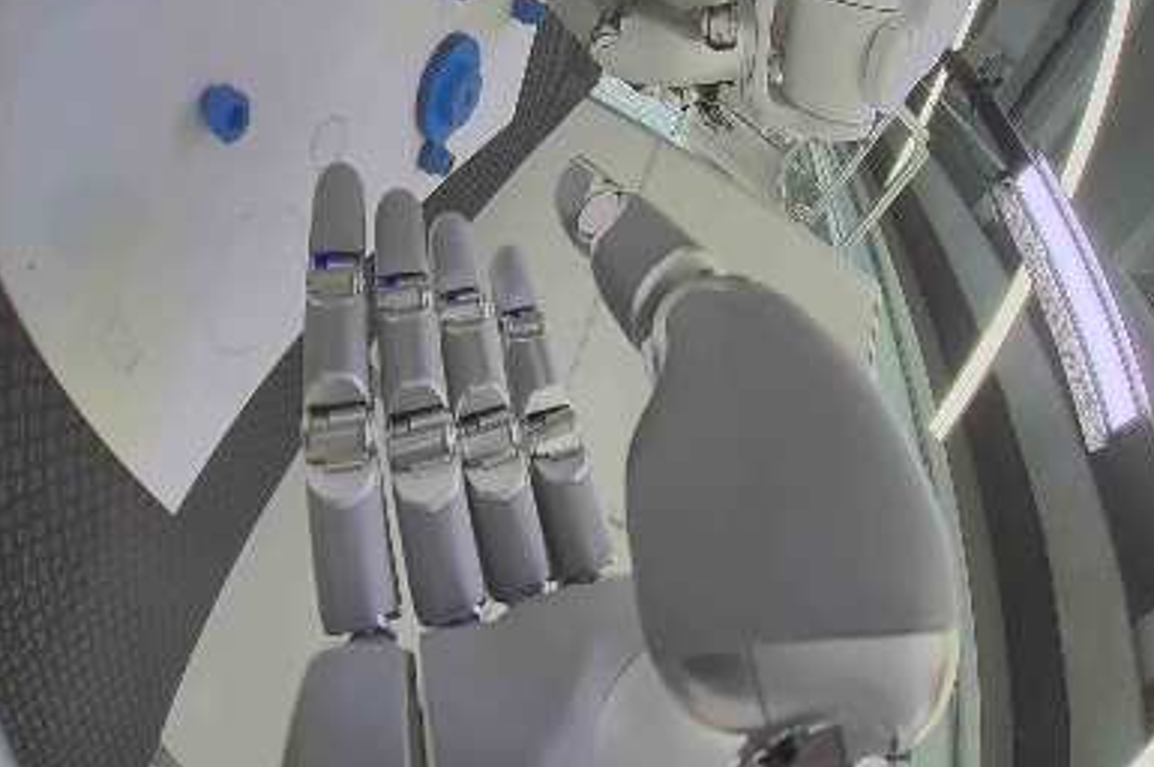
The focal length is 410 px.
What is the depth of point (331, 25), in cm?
12.6
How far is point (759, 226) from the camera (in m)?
1.457
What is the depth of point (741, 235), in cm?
144.8
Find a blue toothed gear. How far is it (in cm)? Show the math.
Position in the image: (448, 94)
Edges: (429, 171), (463, 34)
Apparent size = √((463 − 429)² + (171 − 34)²) = 141 px
Real size ≈ 8.0 cm
Distance = focal length × real size / apparent size = 410 × 8.0 / 141 = 23.3 cm
